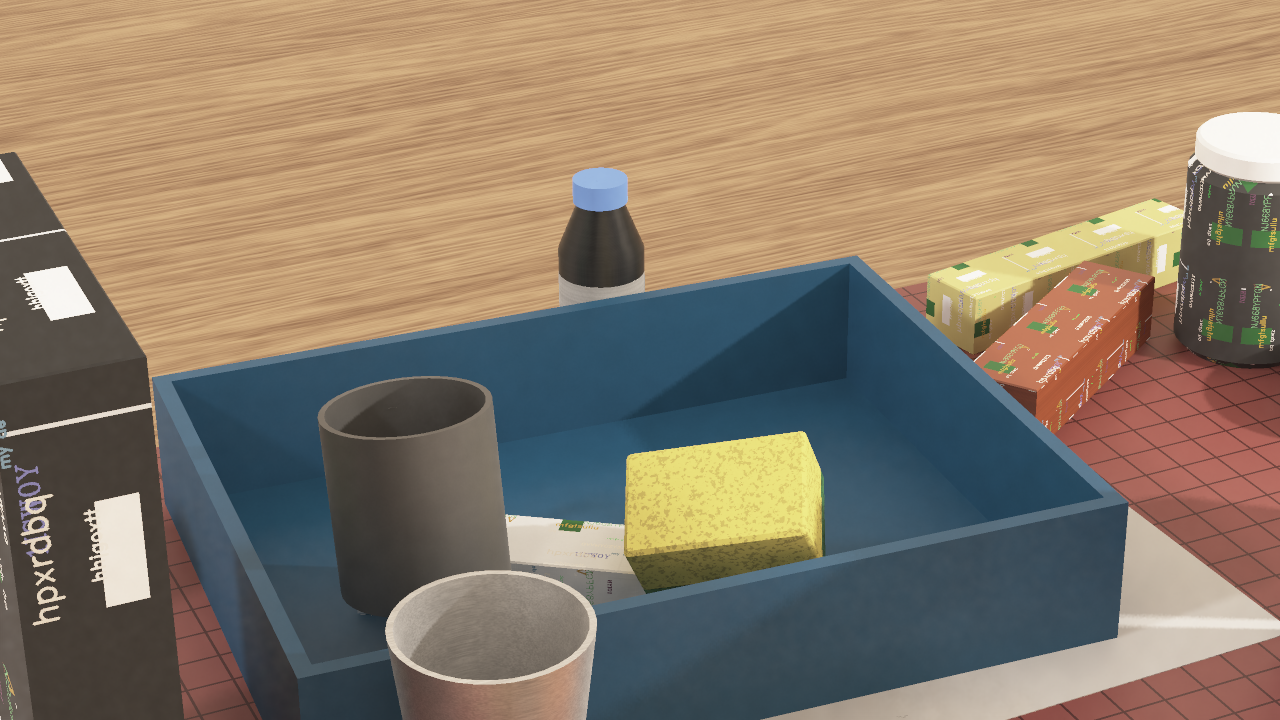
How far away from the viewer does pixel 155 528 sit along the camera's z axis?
93.9 centimetres

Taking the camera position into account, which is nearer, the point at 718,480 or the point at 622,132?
the point at 718,480

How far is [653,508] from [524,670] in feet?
0.43

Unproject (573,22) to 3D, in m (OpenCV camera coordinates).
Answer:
(-0.111, -0.563, 4.463)

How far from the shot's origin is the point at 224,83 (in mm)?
4225

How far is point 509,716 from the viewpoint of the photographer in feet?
3.51

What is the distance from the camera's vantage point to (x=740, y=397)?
150.7 centimetres

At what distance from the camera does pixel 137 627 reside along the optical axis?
0.95 meters

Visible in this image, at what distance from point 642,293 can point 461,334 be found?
10.6 centimetres

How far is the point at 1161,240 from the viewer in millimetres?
1623

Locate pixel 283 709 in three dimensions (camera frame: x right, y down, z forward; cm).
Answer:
(-15.6, 15.3, 117.4)

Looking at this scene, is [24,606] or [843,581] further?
[843,581]

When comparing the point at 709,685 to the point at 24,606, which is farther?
the point at 709,685

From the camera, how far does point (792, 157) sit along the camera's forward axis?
3.93 meters

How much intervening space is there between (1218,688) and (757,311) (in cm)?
36.2

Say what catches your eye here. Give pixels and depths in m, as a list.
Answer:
- box [1072,341]: 1.483 m

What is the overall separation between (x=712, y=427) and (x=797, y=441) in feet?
0.77

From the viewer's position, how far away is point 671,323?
147.0 cm
